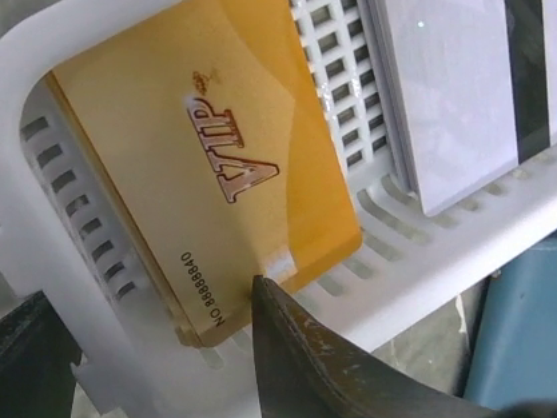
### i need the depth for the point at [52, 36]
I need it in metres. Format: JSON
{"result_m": 0.091}

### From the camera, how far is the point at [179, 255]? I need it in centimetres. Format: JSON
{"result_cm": 13.9}

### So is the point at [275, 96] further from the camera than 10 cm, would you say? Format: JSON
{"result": true}

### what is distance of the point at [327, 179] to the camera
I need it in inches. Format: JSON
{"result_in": 6.1}

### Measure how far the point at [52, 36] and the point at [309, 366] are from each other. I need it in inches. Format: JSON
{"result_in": 2.7}

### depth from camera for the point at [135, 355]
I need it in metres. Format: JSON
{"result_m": 0.118}

